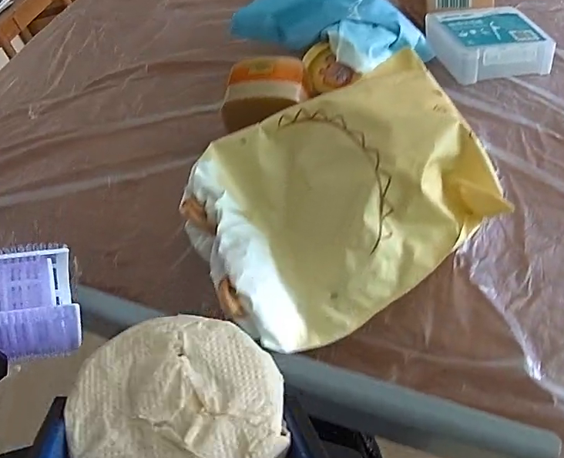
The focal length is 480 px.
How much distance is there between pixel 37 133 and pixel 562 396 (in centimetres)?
36.2

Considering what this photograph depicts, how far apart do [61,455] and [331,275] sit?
0.12m

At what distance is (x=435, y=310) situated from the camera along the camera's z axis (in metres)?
0.19

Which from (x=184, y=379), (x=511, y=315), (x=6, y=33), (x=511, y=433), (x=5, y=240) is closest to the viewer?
(x=184, y=379)

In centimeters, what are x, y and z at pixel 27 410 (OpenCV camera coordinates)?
(-60.8, 43.5, 97.0)

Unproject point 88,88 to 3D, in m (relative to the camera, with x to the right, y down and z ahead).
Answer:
(-0.146, -0.116, 0.343)

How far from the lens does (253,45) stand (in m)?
0.34

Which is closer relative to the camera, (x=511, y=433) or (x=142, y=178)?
(x=511, y=433)

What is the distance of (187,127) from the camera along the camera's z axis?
0.29 metres

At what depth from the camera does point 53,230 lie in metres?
0.25

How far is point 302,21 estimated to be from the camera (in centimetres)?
27.0

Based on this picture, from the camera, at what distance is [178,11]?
1.315 ft

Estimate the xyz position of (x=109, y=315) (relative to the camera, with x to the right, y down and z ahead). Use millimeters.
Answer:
(-73, 37, 191)

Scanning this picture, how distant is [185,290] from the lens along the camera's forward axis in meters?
0.21

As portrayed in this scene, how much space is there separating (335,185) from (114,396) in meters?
0.12

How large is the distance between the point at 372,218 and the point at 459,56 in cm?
15.9

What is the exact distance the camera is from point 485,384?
16.8 cm

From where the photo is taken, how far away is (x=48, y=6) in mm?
1780

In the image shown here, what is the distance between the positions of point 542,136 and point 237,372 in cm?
23.6

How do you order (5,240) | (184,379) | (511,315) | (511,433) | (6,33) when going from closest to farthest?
(184,379) → (511,433) → (511,315) → (5,240) → (6,33)

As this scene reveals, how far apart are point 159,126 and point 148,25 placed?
165mm

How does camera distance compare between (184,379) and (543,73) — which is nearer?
(184,379)

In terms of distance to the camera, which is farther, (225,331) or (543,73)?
(543,73)
